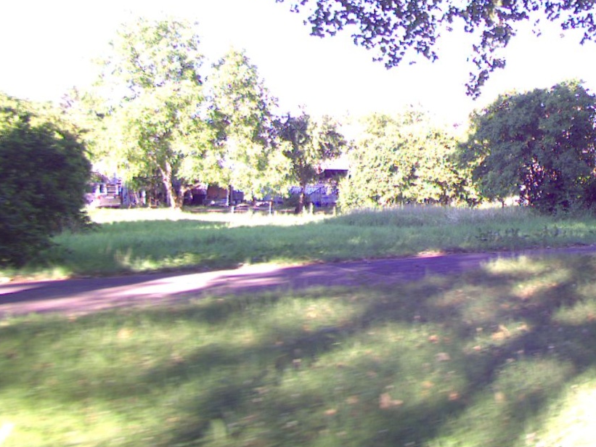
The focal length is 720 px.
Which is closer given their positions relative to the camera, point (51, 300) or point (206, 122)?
point (51, 300)

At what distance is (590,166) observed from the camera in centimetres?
3262

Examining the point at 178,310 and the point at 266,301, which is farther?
the point at 266,301

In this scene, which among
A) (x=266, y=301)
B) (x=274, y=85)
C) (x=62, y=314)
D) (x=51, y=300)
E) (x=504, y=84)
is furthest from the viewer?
(x=274, y=85)

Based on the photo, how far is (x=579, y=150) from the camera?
35772 millimetres

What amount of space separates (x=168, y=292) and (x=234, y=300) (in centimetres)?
141

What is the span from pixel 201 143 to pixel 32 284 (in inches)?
1576

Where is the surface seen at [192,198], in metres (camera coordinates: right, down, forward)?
(-9.14, -2.18, 65.72)

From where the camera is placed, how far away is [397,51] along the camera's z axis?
16.0 metres

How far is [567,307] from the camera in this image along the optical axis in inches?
285

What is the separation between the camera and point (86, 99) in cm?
5048

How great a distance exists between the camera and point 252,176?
47.6 metres

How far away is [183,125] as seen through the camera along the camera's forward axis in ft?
156

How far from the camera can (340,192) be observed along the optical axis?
178ft

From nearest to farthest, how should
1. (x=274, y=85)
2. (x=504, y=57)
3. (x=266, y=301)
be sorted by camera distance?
(x=266, y=301) < (x=504, y=57) < (x=274, y=85)

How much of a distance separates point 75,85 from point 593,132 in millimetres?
33183

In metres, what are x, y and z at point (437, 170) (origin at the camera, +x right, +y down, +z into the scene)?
(9.76, -3.51, 49.39)

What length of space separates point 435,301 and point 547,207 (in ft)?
96.2

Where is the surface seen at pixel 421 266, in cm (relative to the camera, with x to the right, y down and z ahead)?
(193, 65, 1110)

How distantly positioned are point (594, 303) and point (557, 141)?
1154 inches

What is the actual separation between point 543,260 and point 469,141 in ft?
88.8

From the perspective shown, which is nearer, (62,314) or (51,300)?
(62,314)

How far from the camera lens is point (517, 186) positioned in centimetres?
3278
